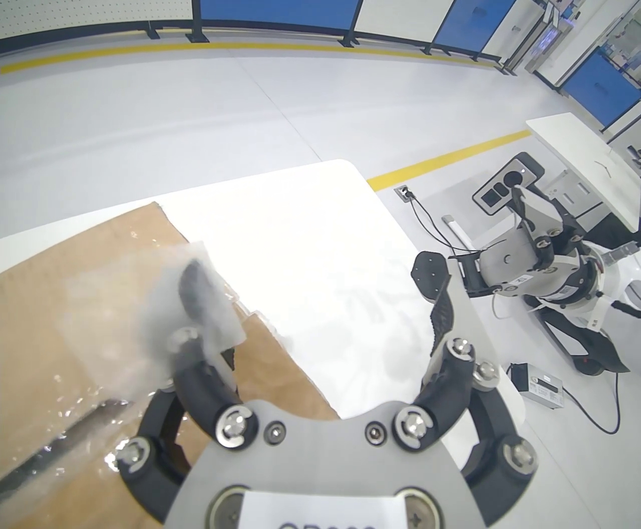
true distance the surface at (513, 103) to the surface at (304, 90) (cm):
315.7
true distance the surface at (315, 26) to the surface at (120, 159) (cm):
205.2
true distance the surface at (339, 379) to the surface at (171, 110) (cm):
163.3
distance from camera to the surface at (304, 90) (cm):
170.4
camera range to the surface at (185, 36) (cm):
159.5
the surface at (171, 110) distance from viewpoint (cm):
126.3
